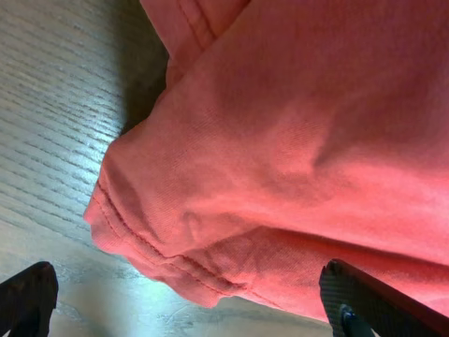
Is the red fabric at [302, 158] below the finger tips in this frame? no
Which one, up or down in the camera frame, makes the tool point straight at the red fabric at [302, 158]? up
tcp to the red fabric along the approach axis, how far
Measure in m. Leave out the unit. 0.044
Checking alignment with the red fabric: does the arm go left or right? right
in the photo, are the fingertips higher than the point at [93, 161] no
